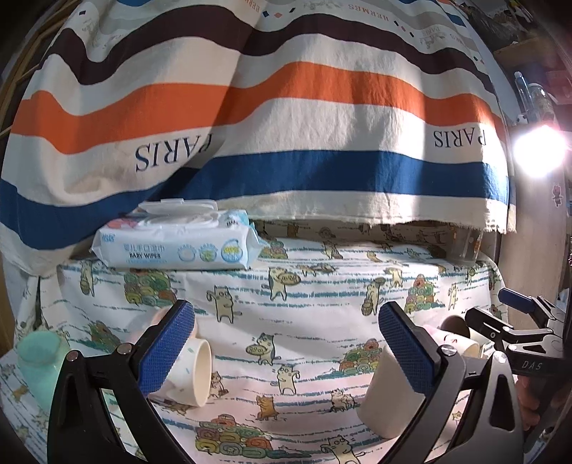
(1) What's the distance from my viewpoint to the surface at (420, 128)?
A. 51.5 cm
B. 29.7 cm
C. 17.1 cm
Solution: B
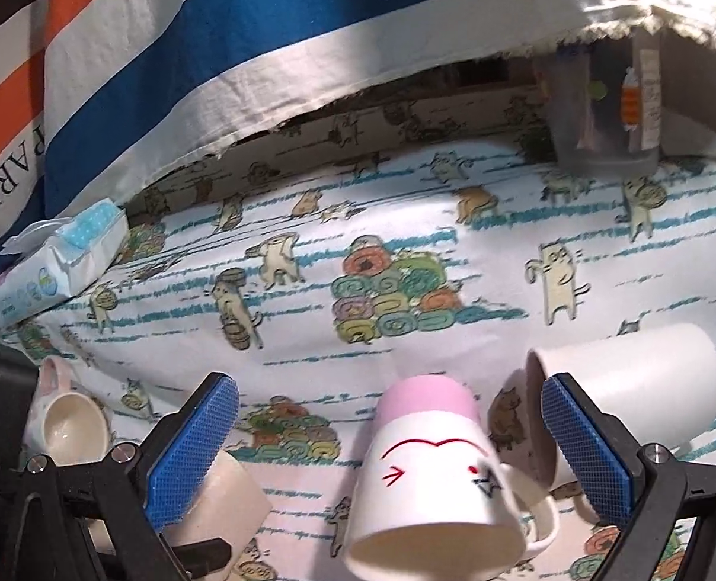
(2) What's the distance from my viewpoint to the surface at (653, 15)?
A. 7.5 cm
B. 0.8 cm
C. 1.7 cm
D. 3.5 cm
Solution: A
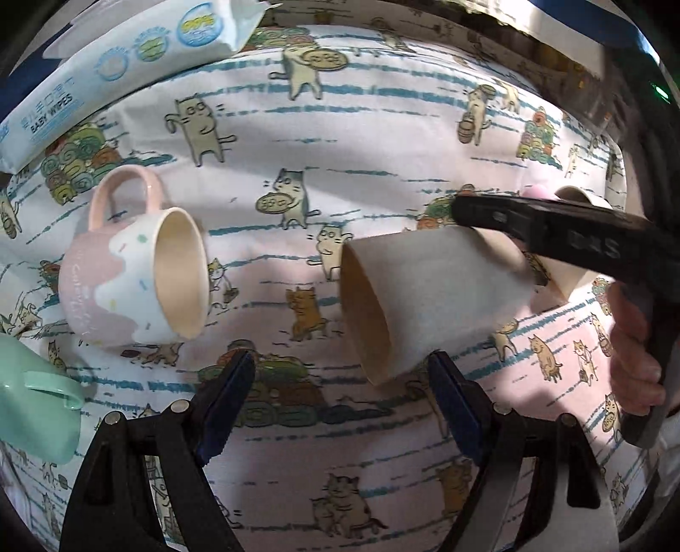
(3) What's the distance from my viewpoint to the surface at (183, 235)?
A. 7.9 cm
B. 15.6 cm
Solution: B
